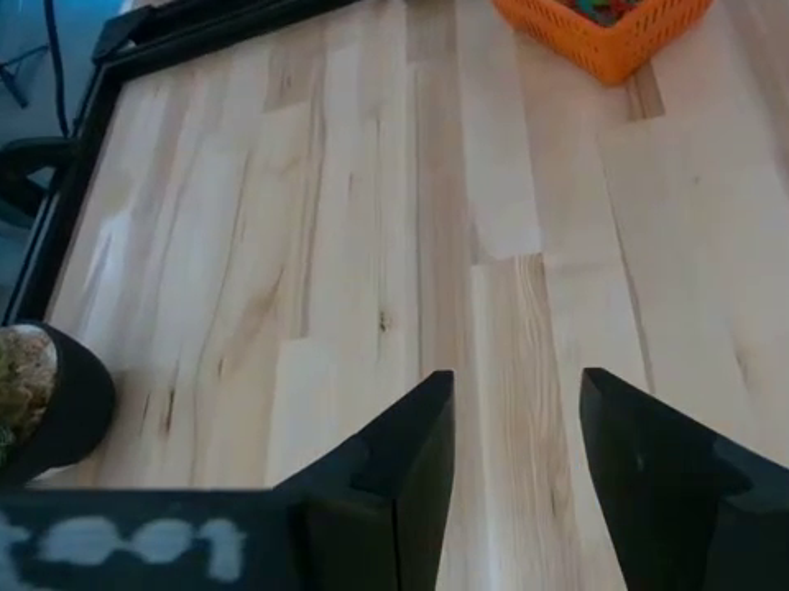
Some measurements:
Which sideways error, left or right from the camera's view, does the small potted plant located at column 30, row 391 have when the gripper is the reference?
left
Is the gripper's left side, from the camera's view, the side facing the small potted plant located at column 30, row 391?
yes
